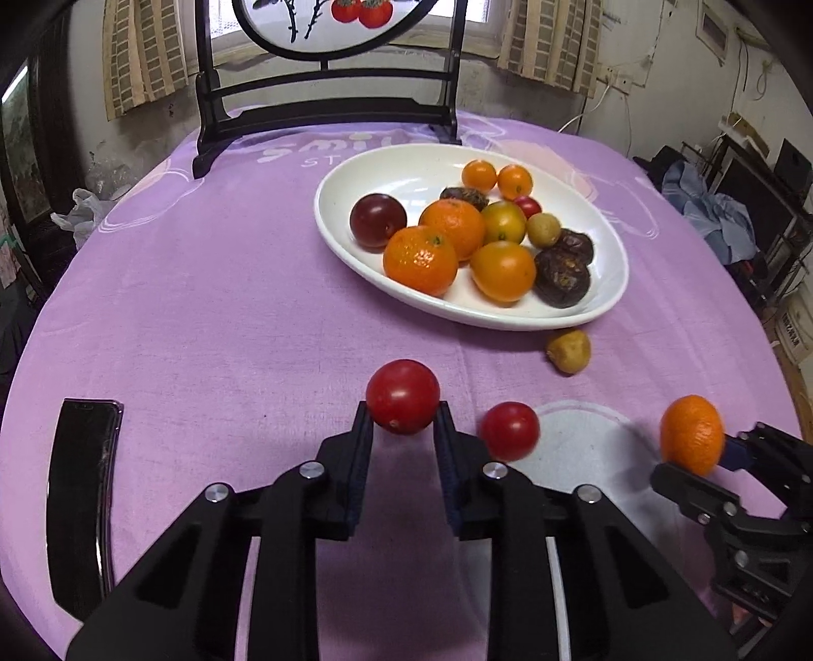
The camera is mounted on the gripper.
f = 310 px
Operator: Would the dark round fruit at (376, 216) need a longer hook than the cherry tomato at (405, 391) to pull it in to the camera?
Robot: Yes.
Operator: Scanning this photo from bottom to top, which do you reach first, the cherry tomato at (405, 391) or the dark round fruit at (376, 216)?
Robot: The cherry tomato.
